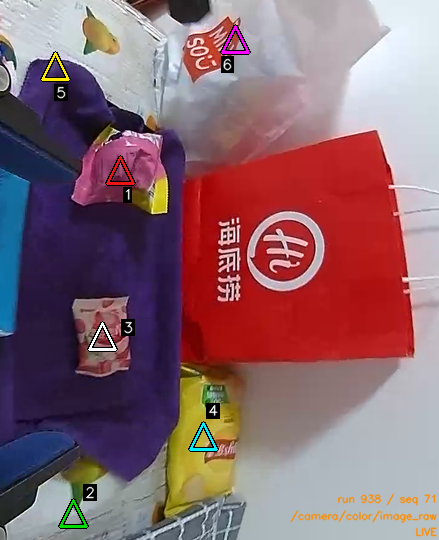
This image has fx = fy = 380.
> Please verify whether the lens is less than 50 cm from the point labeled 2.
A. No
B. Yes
B
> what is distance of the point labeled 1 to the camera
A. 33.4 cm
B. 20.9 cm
A
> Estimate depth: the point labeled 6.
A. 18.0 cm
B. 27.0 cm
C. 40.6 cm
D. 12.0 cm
C
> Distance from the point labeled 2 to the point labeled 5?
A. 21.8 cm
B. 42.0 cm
B
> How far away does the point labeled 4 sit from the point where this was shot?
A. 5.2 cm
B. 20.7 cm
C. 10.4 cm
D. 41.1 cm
D
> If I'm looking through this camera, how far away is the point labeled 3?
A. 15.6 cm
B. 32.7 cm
B
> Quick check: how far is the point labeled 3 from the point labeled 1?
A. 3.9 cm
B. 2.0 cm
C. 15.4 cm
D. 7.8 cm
C
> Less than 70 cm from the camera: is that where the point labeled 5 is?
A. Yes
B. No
A
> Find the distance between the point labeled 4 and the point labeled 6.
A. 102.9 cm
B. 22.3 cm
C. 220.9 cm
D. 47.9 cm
D
